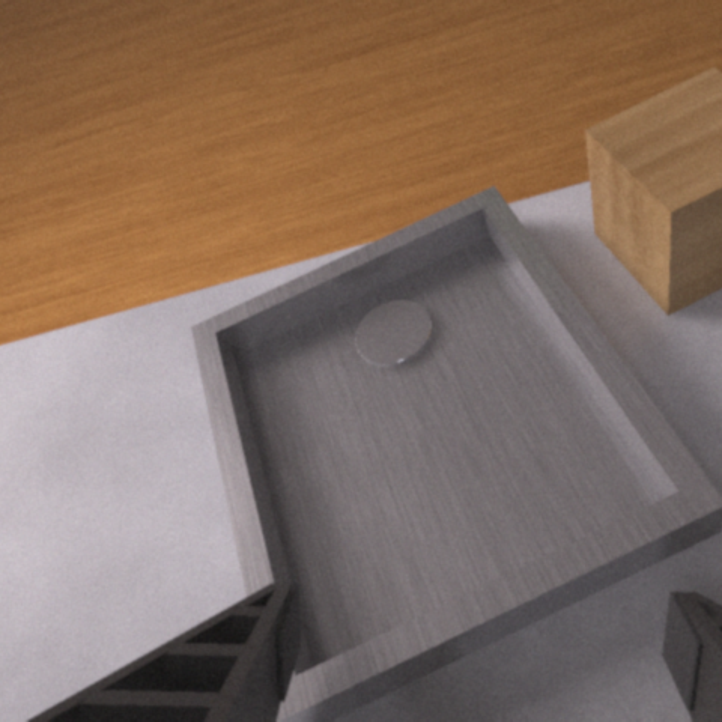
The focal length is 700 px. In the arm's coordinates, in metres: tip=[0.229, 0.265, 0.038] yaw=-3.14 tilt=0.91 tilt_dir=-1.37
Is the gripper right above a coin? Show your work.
Coin: pixel (394, 333)
Spot straight below the gripper: (502, 648)
Offset right in the image ≈ -0.029 m
Offset up in the image ≈ 0.090 m
Image right, in the arm's axes = (cos(yaw), sin(yaw)) = (cos(-3.14), sin(-3.14)) = (-1.000, -0.002)
Image up, in the arm's axes = (-sin(yaw), cos(yaw)) = (0.002, -1.000)
Move = offset right · image right + offset up · image up = -0.029 · (-1.000, -0.002) + 0.090 · (0.002, -1.000) = (0.029, -0.090) m
Goal = tip + move = (0.229, 0.265) + (0.029, -0.090) = (0.258, 0.175) m
Length of the move = √(0.029² + (-0.090)²) = 0.095 m
Lined up (within 0.02 m)? 0.095 ≥ 0.02, so no
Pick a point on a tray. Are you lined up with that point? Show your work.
Tray: pixel (436, 456)
Spot straight below the gripper: (502, 648)
Offset right in the image ≈ -0.015 m
Offset up in the image ≈ 0.048 m
Image right, in the arm's axes = (cos(yaw), sin(yaw)) = (cos(-3.14), sin(-3.14)) = (-1.000, -0.002)
Image up, in the arm's axes = (-sin(yaw), cos(yaw)) = (0.002, -1.000)
Move = offset right · image right + offset up · image up = -0.015 · (-1.000, -0.002) + 0.048 · (0.002, -1.000) = (0.015, -0.048) m
Goal = tip + move = (0.229, 0.265) + (0.015, -0.048) = (0.244, 0.217) m
Length of the move = √(0.015² + (-0.048)²) = 0.050 m
Lined up (within 0.02 m)? 0.050 ≥ 0.02, so no
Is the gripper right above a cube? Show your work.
Cube: pixel (697, 187)
Spot straight below the gripper: (502, 648)
Offset right in the image ≈ 0.057 m
Offset up in the image ≈ 0.094 m
Image right, in the arm's axes = (cos(yaw), sin(yaw)) = (cos(-3.14), sin(-3.14)) = (-1.000, -0.002)
Image up, in the arm's axes = (-sin(yaw), cos(yaw)) = (0.002, -1.000)
Move = offset right · image right + offset up · image up = 0.057 · (-1.000, -0.002) + 0.094 · (0.002, -1.000) = (-0.057, -0.094) m
Goal = tip + move = (0.229, 0.265) + (-0.057, -0.094) = (0.172, 0.171) m
Length of the move = √((-0.057)² + (-0.094)²) = 0.110 m
Lined up (within 0.02 m)? 0.110 ≥ 0.02, so no
